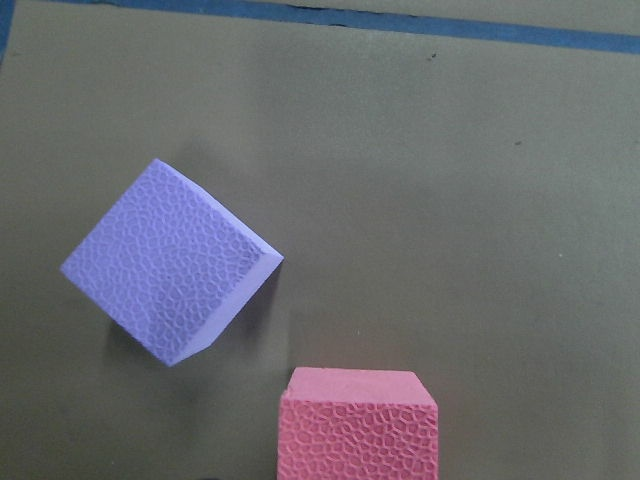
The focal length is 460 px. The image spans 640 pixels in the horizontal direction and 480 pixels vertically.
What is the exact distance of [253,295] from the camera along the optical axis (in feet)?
0.795

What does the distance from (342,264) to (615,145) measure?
155 mm

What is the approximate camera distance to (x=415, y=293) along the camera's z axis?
23.9cm

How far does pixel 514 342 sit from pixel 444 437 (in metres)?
0.060

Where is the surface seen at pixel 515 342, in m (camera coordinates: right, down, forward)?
(0.099, 0.053, 0.235)

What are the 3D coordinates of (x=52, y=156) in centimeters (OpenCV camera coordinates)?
(-14.7, -4.5, 25.3)

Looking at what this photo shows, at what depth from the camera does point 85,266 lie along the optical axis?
18.8 cm

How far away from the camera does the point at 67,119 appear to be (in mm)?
254

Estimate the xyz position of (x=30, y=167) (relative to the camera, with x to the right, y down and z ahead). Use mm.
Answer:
(-159, -39, 253)

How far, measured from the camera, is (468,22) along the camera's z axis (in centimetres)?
24.9

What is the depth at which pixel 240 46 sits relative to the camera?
253mm

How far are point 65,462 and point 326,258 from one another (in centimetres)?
17.2

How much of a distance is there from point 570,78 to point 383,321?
0.532 ft

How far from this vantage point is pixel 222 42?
0.254m

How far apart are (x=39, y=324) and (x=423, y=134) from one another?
0.228 meters

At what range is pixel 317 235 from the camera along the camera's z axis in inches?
9.58

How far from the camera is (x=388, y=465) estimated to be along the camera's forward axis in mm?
174
